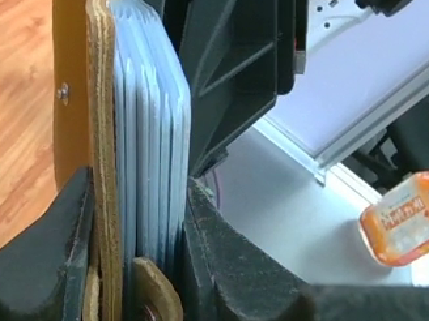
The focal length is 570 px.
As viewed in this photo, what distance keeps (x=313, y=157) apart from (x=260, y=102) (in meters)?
0.796

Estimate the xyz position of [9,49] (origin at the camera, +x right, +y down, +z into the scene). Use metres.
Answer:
(-0.266, -0.145, 0.700)

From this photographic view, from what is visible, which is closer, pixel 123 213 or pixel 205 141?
pixel 123 213

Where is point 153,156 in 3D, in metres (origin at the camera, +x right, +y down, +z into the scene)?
(-0.012, -0.001, 0.105)

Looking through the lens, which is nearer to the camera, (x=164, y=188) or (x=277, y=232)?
(x=164, y=188)

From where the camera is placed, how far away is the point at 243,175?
33.89 inches

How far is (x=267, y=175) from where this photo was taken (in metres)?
0.894

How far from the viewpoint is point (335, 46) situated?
0.884 meters

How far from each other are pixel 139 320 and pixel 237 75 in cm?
11.4

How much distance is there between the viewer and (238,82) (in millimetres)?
212

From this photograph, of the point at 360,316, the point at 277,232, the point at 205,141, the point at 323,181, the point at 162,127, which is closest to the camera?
the point at 360,316

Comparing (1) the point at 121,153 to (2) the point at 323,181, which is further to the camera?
(2) the point at 323,181

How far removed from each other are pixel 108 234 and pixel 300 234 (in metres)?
0.768

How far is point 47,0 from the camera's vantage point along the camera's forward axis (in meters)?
0.806

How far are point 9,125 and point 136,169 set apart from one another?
56.9 centimetres

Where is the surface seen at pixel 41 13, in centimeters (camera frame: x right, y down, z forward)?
(-25.1, -21.2, 77.9)

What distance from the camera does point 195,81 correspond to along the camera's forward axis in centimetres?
17.1

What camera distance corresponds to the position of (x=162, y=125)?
0.339 ft

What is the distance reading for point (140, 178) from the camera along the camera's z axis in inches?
4.26

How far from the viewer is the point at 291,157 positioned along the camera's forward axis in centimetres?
97.0

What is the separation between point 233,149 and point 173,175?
0.773 metres

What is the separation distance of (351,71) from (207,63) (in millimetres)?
767

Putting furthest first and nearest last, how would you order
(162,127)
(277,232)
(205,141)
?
(277,232) > (205,141) > (162,127)
